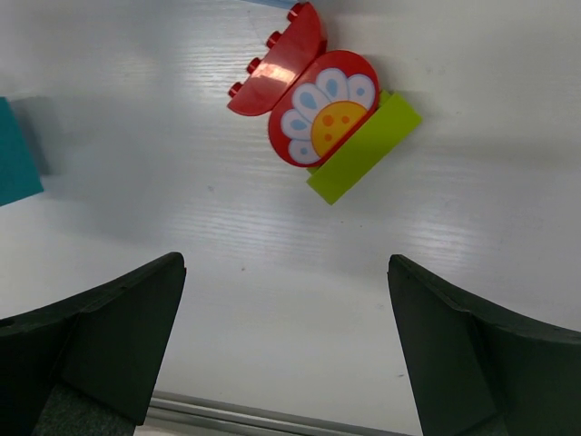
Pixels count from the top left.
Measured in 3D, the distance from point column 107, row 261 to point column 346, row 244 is 0.186 metres.
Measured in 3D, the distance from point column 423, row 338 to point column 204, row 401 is 0.272 metres.
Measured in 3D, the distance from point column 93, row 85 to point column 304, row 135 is 0.148 metres.
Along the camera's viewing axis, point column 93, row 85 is 0.226 metres out.
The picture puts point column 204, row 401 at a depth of 0.314 metres.
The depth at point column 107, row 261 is 0.276 metres.
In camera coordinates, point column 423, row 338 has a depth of 0.106 metres.
